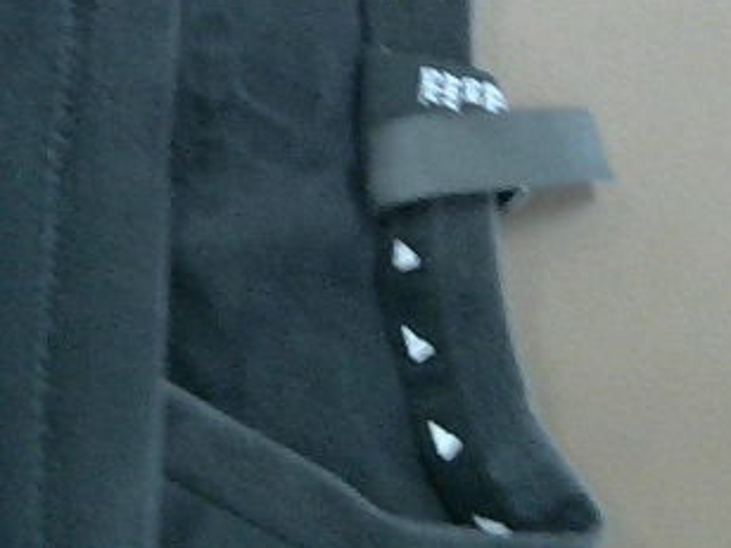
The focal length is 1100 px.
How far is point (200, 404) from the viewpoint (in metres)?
0.21

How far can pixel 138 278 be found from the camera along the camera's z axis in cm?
20.3

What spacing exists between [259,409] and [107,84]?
0.07 meters

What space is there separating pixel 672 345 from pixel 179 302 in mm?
105

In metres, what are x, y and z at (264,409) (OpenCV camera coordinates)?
(-0.019, 0.026, 0.214)

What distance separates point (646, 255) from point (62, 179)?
0.12 metres

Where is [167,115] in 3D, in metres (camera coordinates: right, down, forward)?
(-0.037, -0.030, 0.204)

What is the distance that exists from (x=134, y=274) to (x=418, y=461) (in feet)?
0.22

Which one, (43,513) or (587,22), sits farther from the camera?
(587,22)

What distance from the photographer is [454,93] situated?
0.696 feet

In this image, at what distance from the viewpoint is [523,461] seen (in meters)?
0.22

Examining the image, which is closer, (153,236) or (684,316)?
(153,236)

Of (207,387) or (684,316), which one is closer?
(207,387)

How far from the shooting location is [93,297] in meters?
0.20

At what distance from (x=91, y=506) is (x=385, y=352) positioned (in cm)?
6.2

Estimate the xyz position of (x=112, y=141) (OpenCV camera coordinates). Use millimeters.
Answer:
(-47, -25, 201)

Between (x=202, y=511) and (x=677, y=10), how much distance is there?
0.14m

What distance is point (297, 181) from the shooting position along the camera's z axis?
212mm

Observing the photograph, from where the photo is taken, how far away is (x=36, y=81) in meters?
0.20

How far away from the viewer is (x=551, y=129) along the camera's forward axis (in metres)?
0.22

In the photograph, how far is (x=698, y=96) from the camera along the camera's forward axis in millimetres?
237
